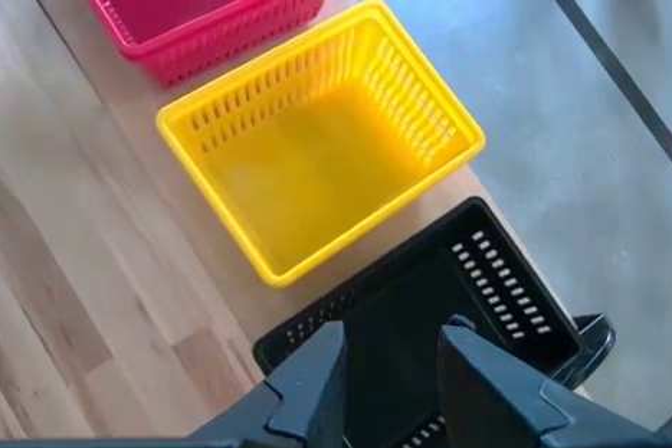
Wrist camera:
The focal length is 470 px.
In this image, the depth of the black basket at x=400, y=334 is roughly 43cm.
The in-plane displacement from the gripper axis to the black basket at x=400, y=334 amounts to 4cm right and 16cm down.
